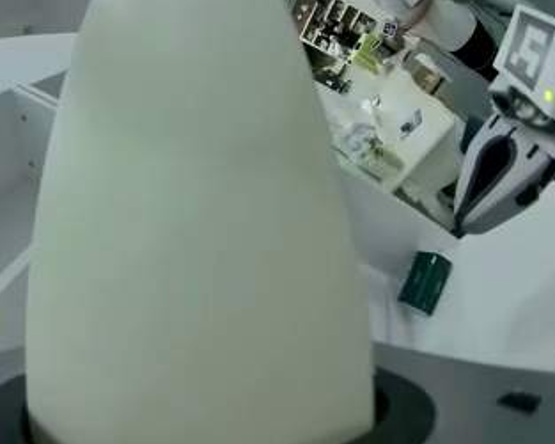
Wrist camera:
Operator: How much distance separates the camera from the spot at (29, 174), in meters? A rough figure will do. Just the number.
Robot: 0.46
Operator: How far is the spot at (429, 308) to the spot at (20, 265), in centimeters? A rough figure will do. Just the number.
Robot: 91
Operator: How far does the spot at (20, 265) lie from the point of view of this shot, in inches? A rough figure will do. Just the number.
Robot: 8
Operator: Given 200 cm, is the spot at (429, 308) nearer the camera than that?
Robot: yes
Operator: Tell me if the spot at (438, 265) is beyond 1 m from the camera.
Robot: no
